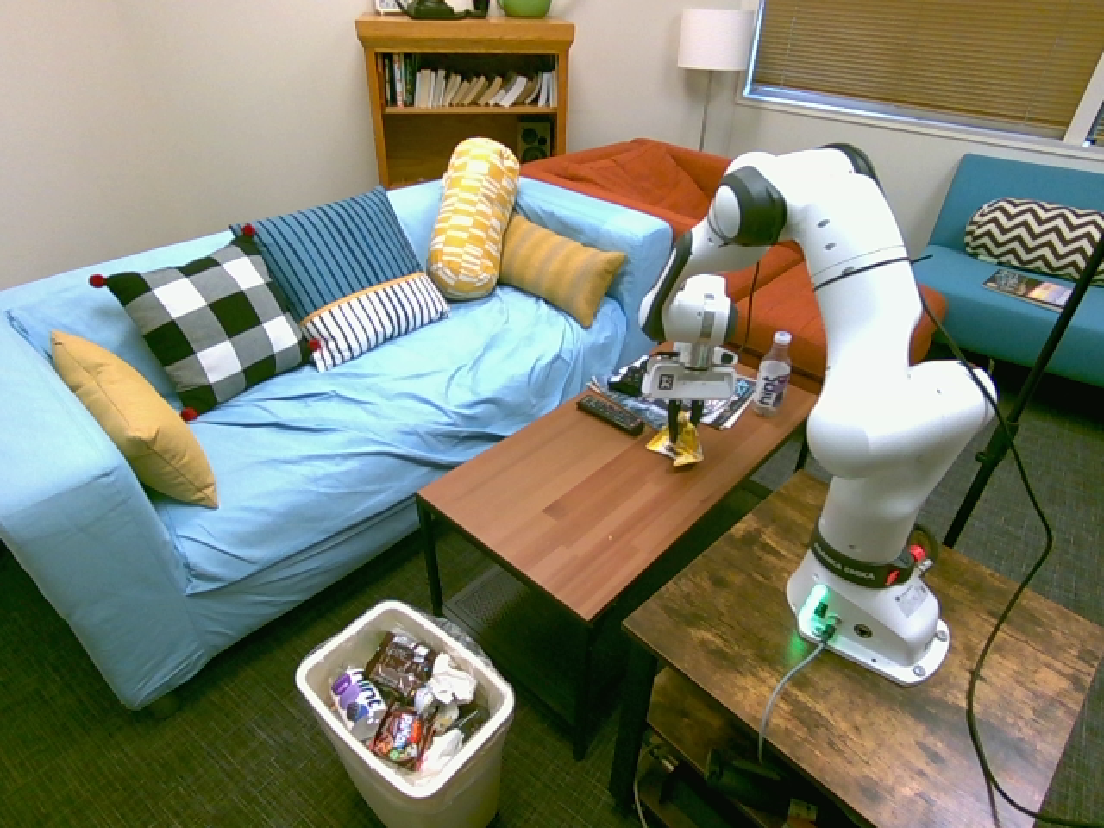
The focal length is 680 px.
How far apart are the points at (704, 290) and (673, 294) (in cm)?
13.1
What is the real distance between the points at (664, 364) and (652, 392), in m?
0.060
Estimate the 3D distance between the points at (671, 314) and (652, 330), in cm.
4.5
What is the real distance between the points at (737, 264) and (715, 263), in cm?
3.5
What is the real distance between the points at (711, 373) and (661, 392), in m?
0.115
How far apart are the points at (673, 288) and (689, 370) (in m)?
0.248
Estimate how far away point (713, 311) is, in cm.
123.8
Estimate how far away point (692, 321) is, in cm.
124.0
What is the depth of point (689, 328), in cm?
124.6
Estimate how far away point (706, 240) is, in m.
1.084
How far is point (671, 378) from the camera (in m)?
1.379
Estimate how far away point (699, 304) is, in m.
1.242
